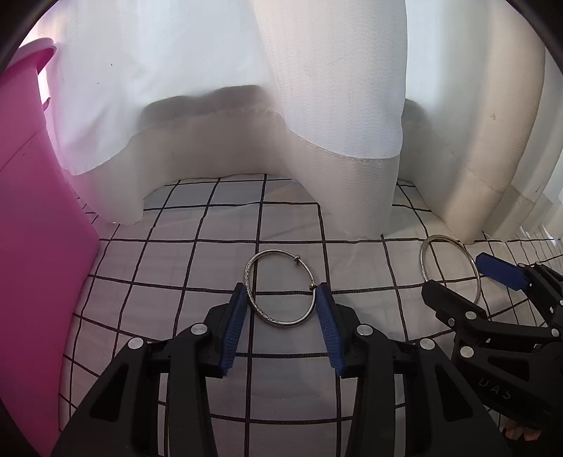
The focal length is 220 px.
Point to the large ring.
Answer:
(442, 237)

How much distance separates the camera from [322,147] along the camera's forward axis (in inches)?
4.44

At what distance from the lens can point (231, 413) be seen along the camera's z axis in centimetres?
8.3

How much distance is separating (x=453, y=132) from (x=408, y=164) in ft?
0.238

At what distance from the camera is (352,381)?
94 mm

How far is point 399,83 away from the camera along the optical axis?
7.2 centimetres

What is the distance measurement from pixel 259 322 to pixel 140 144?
0.619 feet

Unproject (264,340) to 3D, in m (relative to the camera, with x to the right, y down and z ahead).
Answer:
(-0.010, 0.059, 0.112)

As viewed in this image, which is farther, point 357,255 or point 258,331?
point 357,255

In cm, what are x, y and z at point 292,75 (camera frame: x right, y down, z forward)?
(0.5, -8.6, 9.3)

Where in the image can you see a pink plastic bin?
[35,246]

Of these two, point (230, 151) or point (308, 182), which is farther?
point (230, 151)

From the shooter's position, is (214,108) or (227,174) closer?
(214,108)

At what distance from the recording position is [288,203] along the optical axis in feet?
0.589

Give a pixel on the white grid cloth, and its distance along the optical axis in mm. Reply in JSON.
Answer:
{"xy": [169, 267], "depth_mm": 140}

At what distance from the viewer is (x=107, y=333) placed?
0.104 metres

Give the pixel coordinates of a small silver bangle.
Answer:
[274, 250]

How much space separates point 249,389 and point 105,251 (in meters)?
0.166

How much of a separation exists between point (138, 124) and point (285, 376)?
23.1cm

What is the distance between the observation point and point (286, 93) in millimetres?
109

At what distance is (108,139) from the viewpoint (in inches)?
4.56
